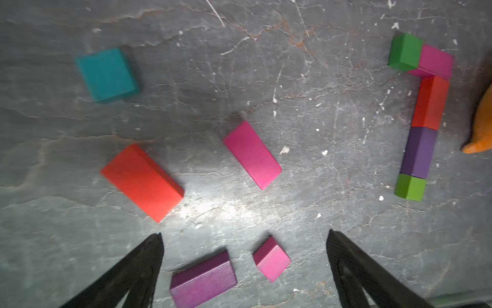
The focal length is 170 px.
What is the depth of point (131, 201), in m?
0.15
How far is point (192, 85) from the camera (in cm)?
15.6
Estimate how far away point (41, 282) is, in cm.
14.4
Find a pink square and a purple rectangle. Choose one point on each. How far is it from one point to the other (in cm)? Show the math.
Pink square: at (272, 259), depth ≈ 18.1 cm
Purple rectangle: at (203, 279), depth ≈ 16.5 cm
Difference across the image ≈ 6.8 cm
Depth difference = 18.1 - 16.5 = 1.6 cm
Total distance = √(difference across the image² + depth difference²) = √(6.8² + 1.6²) = 7.0 cm
